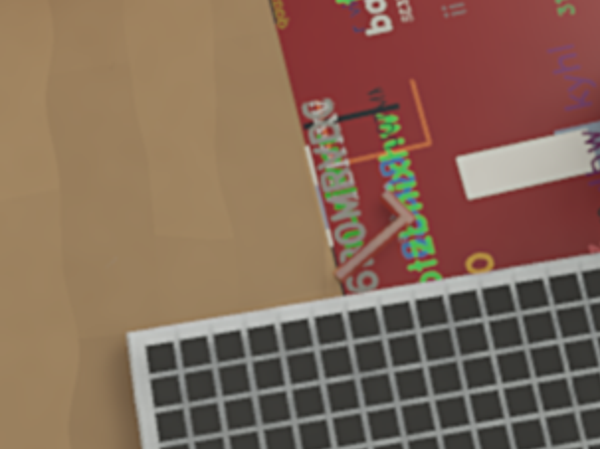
the hex key located at column 379, row 240 camera distance (cm) = 87.9
est. distance pixel column 571, row 38 to the keyboard located at column 529, row 386 (cm) = 21.8
the hex key located at column 379, row 240 → pixel column 171, row 390 length (cm) = 14.6
the keyboard located at column 529, row 386 depth from viewpoint (cm) = 84.5
estimated depth of pixel column 280, row 355 (cm) = 85.4
range pixel column 82, row 97 to pixel column 280, row 355 (cm) = 19.9
